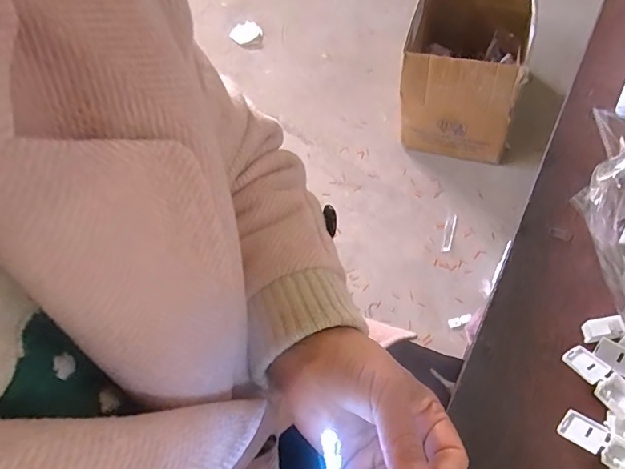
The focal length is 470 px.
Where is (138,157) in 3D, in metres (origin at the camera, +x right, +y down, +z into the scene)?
(-0.077, -0.034, 0.230)

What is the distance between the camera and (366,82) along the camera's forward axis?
1.41 metres

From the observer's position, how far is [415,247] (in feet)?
3.79

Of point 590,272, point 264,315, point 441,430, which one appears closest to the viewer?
point 441,430

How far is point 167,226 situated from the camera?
0.24 metres

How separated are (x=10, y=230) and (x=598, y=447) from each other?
332mm

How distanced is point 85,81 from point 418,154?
1118mm

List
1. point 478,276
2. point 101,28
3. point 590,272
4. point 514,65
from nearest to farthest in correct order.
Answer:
point 101,28
point 590,272
point 514,65
point 478,276

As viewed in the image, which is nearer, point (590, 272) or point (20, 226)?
point (20, 226)

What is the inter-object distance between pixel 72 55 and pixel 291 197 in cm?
17.1

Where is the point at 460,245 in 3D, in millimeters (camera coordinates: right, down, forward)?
(375, 28, 1129)

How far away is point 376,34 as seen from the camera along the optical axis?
1444 mm

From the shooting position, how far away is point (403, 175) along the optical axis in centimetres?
124.0

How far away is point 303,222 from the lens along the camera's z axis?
348 mm

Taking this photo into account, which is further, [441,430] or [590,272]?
[590,272]

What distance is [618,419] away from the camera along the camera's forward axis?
10.75 inches

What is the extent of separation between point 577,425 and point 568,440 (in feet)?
0.04

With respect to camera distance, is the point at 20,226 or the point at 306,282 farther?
the point at 306,282

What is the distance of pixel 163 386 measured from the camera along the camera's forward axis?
0.24 m

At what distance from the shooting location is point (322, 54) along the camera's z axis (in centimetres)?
147.5

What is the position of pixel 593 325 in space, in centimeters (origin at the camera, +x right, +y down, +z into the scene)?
(20.1, 6.5, 30.2)

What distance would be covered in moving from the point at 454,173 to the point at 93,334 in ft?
3.72
